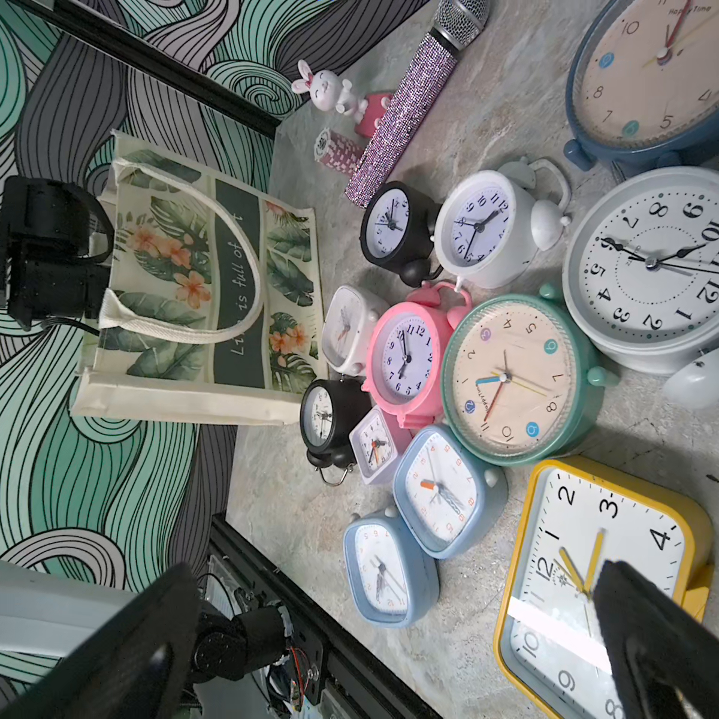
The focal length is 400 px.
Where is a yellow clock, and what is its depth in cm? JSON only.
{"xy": [597, 515], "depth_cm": 26.2}
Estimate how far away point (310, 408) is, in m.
0.488
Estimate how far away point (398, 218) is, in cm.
43.3
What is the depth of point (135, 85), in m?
0.682
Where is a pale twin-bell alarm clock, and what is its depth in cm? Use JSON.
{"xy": [493, 228], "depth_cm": 34.2}
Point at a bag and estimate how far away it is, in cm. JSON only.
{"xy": [205, 350], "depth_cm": 46.0}
